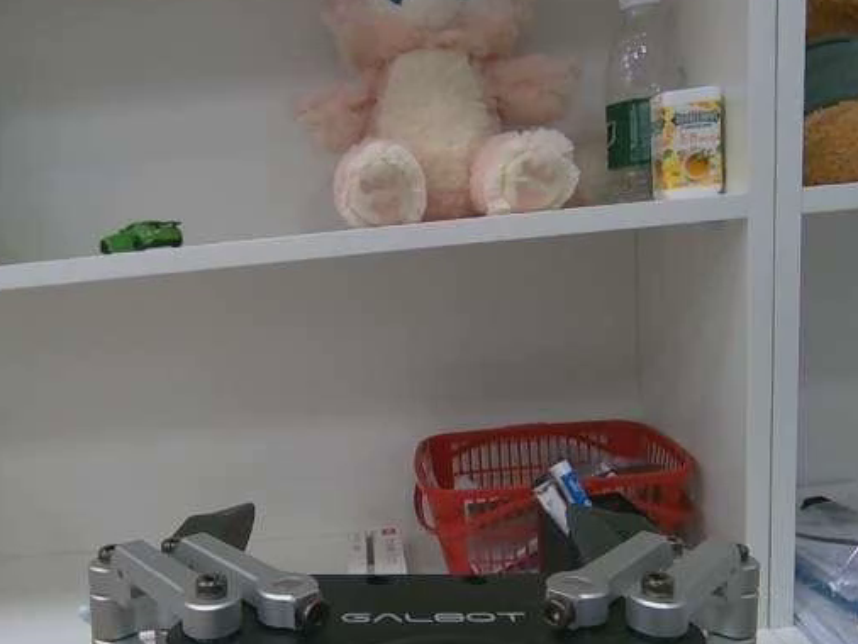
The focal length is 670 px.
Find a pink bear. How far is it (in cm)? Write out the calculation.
Position in the image: (426, 19)
Edge pixels: (337, 87), (576, 80)
Size in the image = √((576 − 337)² + (87 − 80)²) = 239 px
Actual size ≈ 20.7 cm
Distance = focal length × actual size ÷ size in the image = 670 × 20.7 ÷ 239 = 58.0 cm
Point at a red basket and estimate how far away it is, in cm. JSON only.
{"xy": [485, 519], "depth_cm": 58.1}
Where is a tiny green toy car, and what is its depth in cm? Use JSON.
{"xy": [143, 234], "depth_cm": 53.1}
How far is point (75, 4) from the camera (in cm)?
68.9
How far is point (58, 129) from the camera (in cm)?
71.5
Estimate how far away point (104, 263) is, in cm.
49.7
